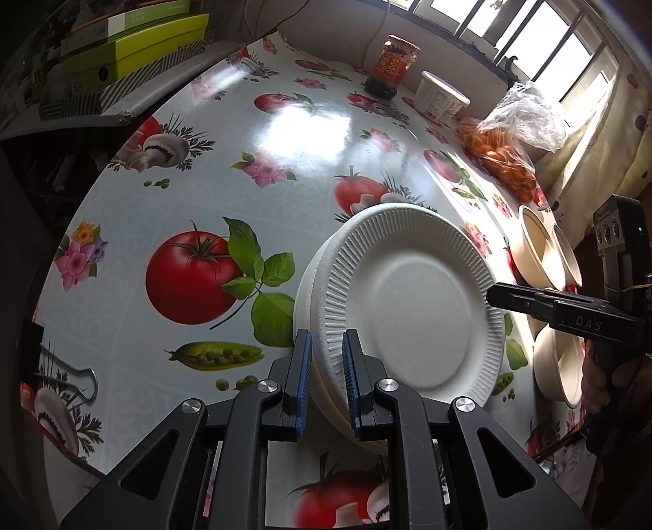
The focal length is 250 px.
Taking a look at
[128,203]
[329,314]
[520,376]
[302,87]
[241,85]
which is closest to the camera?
[329,314]

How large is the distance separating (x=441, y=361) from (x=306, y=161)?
0.702 feet

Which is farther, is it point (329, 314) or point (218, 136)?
point (218, 136)

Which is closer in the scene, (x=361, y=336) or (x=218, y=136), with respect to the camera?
(x=361, y=336)

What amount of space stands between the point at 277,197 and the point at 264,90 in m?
0.222

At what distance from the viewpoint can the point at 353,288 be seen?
0.150 m

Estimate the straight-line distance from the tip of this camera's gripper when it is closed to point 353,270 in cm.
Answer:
4.6

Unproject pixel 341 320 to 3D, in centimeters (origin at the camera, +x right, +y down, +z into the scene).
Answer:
(1.0, 2.6, 13.7)

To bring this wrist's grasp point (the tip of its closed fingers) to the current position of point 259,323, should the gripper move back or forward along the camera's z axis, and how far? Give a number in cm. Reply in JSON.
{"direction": "forward", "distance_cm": 2.0}

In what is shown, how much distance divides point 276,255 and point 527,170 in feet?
1.807

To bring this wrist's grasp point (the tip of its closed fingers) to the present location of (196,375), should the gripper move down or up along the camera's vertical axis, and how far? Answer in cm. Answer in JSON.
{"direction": "down", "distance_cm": 2.5}

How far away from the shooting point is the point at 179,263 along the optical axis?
0.150 metres

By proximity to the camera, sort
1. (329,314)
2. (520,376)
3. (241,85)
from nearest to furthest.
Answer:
(329,314) < (520,376) < (241,85)

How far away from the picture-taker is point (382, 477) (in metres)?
0.123

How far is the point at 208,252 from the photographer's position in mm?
160

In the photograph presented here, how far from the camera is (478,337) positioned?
0.576ft

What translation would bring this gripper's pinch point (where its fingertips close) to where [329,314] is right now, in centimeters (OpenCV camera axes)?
(0.3, -1.3, 0.2)

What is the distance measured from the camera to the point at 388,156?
0.281 m

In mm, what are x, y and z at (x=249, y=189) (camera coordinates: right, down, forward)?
(-63, -70, 194)

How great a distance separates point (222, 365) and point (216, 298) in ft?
0.138

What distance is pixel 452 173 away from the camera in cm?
32.7

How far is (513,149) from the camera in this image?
1.263 feet

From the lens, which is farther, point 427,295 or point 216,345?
point 427,295

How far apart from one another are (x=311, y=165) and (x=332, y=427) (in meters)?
0.223

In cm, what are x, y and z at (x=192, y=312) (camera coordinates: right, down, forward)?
(-8.2, 2.4, 14.0)

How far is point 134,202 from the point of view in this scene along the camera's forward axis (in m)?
0.156

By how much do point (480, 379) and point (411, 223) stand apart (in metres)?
0.134
